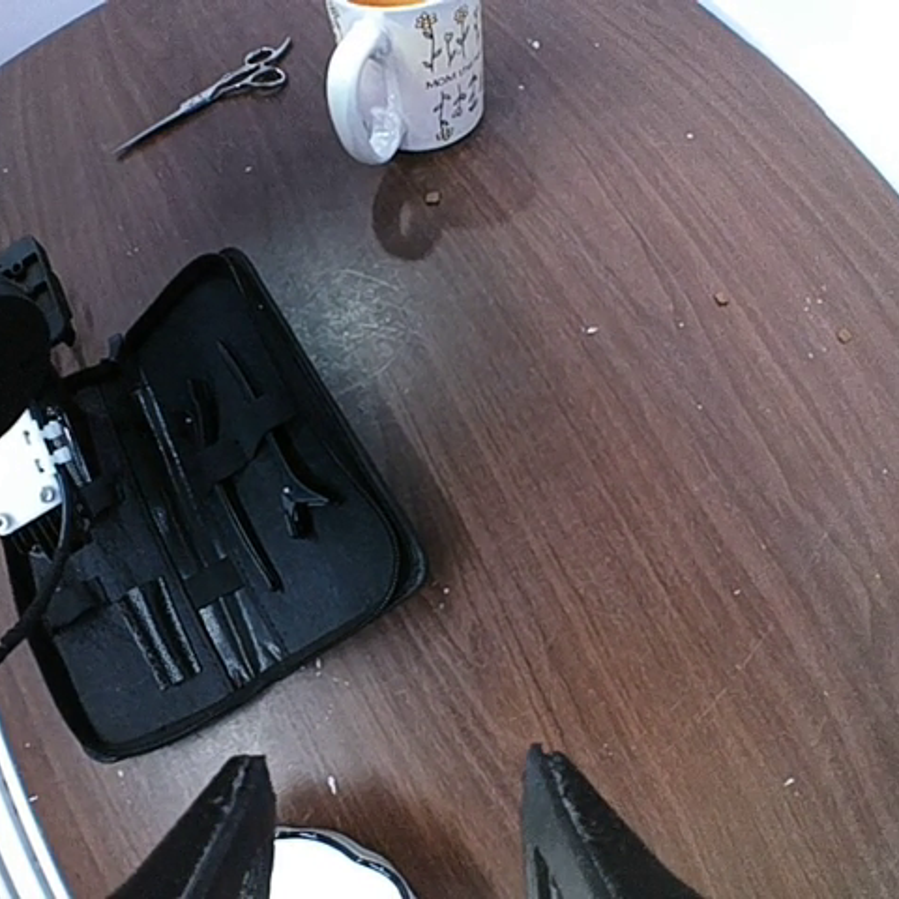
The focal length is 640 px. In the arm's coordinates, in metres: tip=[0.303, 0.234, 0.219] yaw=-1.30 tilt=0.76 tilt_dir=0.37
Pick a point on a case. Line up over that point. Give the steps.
Case: at (250, 542)
Where the gripper would land: (439, 705)
Gap right in the picture: about -0.088 m
Gap up in the picture: about 0.079 m
Picture right, in the arm's axes = (cos(yaw), sin(yaw)) = (cos(-1.30), sin(-1.30)) = (0.267, -0.964)
Picture up, in the arm's axes = (-sin(yaw), cos(yaw)) = (0.964, 0.267)
Move = gap right * picture right + gap up * picture up = -0.088 * (0.267, -0.964) + 0.079 * (0.964, 0.267) = (0.053, 0.106) m
Goal = tip + move = (0.303, 0.234) + (0.053, 0.106) = (0.356, 0.340) m
Distance to move = sqrt(0.053^2 + 0.106^2) = 0.119 m
Lined up before the move (within 0.02 m)? 0.119 >= 0.02, so no
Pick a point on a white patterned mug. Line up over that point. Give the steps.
White patterned mug: at (407, 64)
Where the gripper would land: (439, 705)
Gap right in the picture: about 0.003 m
Gap up in the picture: about 0.320 m
Picture right, in the arm's axes = (cos(yaw), sin(yaw)) = (cos(-1.30), sin(-1.30)) = (0.267, -0.964)
Picture up, in the arm's axes = (-sin(yaw), cos(yaw)) = (0.964, 0.267)
Move = gap right * picture right + gap up * picture up = 0.003 * (0.267, -0.964) + 0.320 * (0.964, 0.267) = (0.309, 0.083) m
Goal = tip + move = (0.303, 0.234) + (0.309, 0.083) = (0.612, 0.317) m
Distance to move = sqrt(0.309^2 + 0.083^2) = 0.320 m
Lined up before the move (within 0.02 m)? 0.320 >= 0.02, so no
